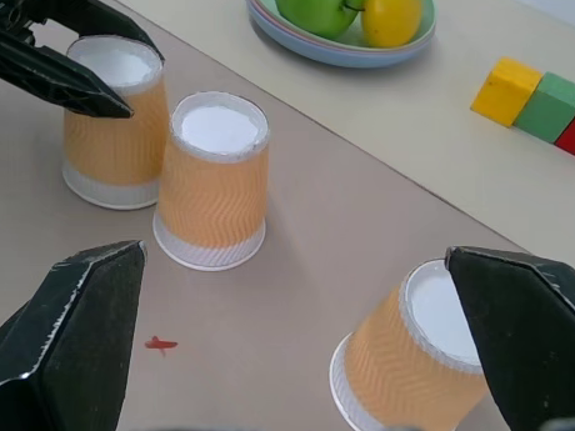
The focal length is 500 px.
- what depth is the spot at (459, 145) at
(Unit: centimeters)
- 43.3 cm
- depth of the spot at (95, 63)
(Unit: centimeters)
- 27.0 cm
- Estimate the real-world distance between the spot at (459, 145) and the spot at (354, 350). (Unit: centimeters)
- 25.0 cm
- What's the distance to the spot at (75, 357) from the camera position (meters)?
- 0.064 m
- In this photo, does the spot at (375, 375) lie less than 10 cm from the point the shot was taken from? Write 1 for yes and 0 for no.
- 0
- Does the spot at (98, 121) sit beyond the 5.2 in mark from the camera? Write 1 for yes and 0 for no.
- 1
